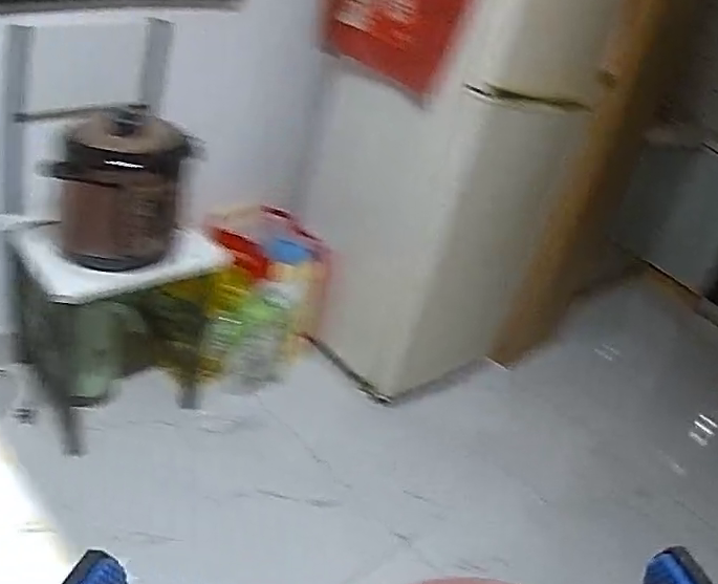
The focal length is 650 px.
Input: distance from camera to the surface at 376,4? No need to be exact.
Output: Seen from the camera, the surface at 376,4 lies at a depth of 1.4 m.
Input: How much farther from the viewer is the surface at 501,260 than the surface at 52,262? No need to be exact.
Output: Along the viewing axis, the surface at 501,260 lies beyond the surface at 52,262 by 0.5 m.
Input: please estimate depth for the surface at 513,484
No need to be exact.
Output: From where the picture was taken, the surface at 513,484 is about 1.6 m away.
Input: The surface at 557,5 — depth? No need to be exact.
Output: From the viewpoint of this photo, the surface at 557,5 is 1.3 m away.
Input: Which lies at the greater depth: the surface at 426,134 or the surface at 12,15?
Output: Given the surface at 426,134 and the surface at 12,15, the farther one from the lens is the surface at 426,134.
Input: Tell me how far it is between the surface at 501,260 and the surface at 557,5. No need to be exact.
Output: Taking depth into account, the surface at 501,260 and the surface at 557,5 are 0.7 m apart.
